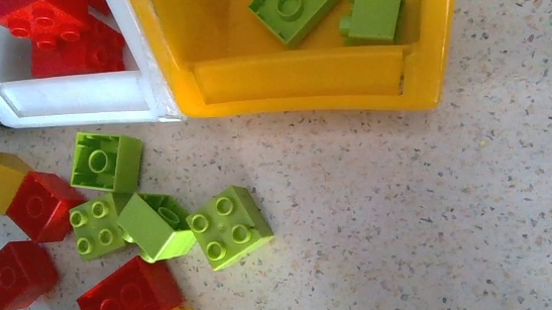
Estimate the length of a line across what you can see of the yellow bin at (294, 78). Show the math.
Physical span ≈ 12.0 cm
Opposite edges: (142, 29), (450, 29)
Span in pixels = 450 − 142 = 308 px
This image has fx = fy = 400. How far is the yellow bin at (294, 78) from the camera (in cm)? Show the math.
Depth = focal length × physical span / span in pixels = 400 × 12.0 / 308 = 15.6 cm
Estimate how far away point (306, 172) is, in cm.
20.7
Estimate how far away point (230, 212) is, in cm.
19.5
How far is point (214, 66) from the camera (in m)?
0.175
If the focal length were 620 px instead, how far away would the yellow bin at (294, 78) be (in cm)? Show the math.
Depth = focal length × physical span / span in pixels = 620 × 12.0 / 308 = 24.2 cm
